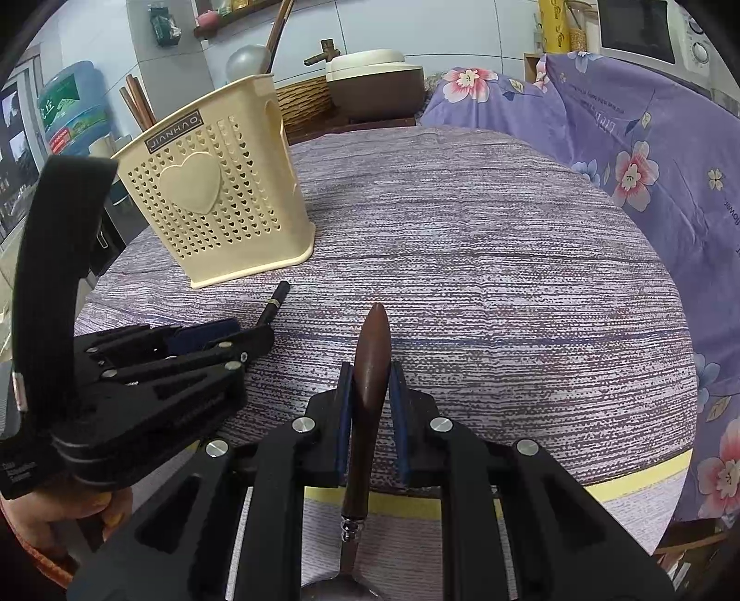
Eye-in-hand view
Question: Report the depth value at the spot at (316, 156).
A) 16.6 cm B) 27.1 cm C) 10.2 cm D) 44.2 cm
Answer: D

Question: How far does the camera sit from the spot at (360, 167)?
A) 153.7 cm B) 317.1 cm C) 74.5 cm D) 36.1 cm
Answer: D

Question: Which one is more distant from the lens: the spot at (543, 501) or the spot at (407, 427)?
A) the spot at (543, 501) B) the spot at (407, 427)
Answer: B

